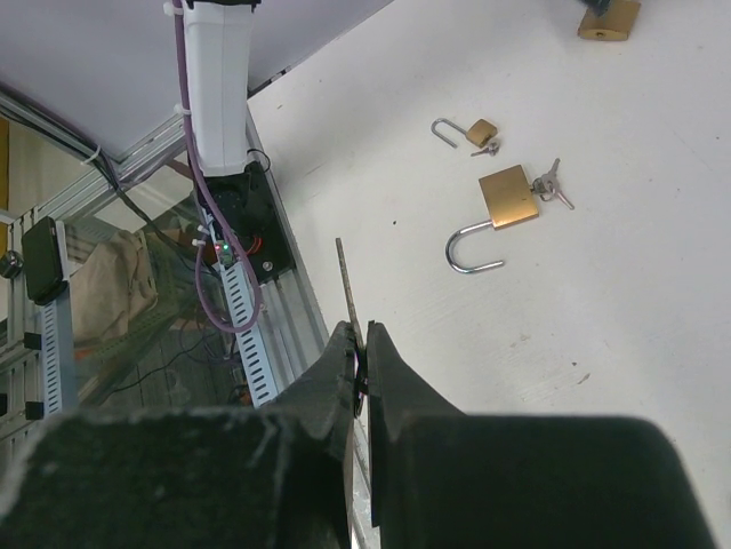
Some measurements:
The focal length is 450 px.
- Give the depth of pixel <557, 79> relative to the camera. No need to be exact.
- About 54 cm
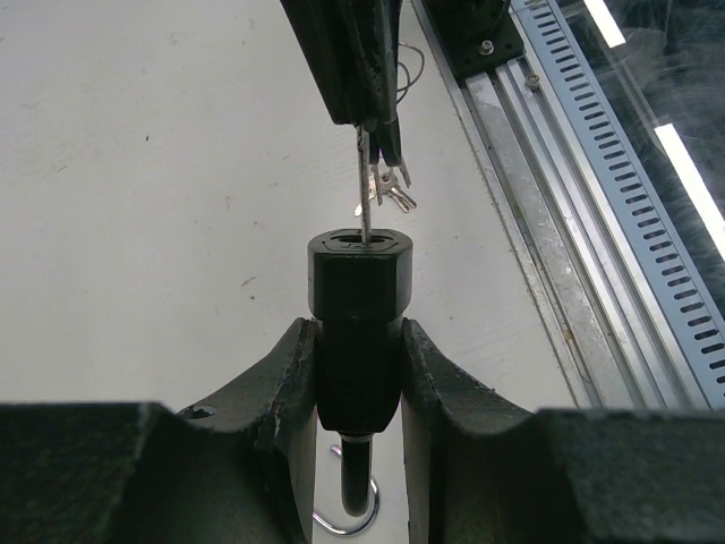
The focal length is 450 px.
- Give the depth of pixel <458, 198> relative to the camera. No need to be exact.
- About 40 cm
